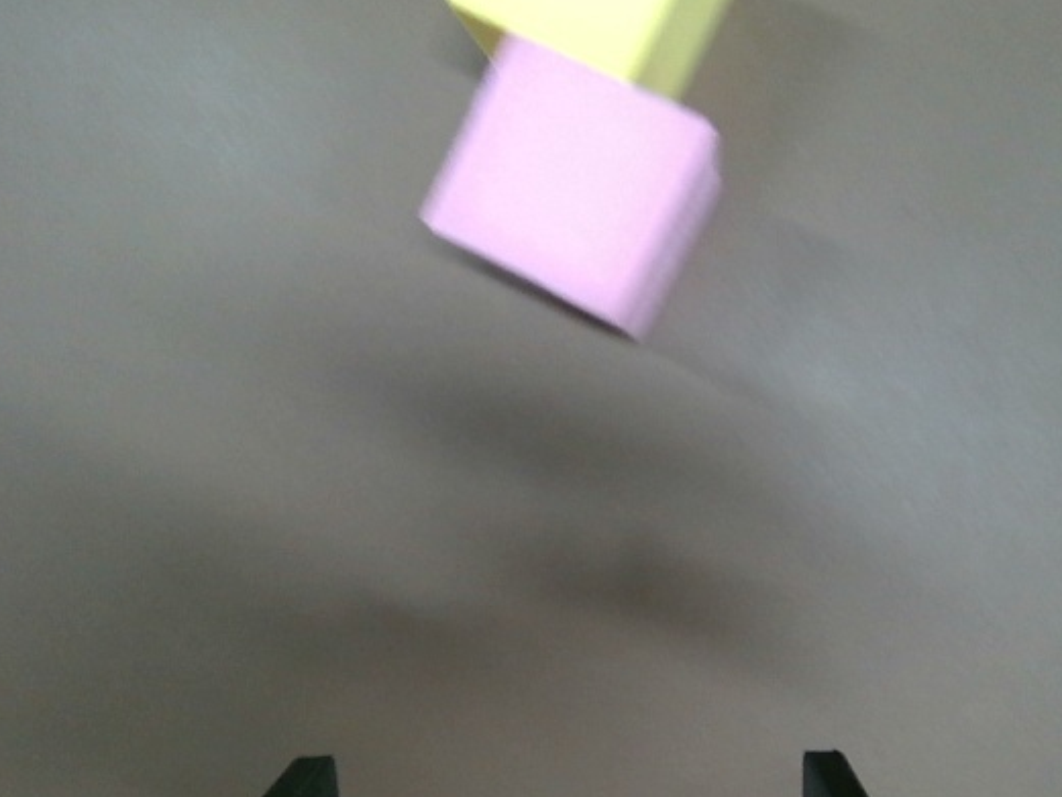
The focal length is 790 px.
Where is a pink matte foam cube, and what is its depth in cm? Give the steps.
Position in the image: (575, 184)
Opposite edges: (529, 281), (627, 84)
Apparent size = sqrt((627 - 529)**2 + (281 - 84)**2) = 220 px
Actual size ~ 6.0 cm
Distance = focal length * actual size / apparent size = 790 * 6.0 / 220 = 21.5 cm
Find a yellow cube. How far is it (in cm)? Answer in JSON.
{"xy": [645, 35], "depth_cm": 21.4}
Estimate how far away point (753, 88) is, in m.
0.263
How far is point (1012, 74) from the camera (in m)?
0.252
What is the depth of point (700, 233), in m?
0.270
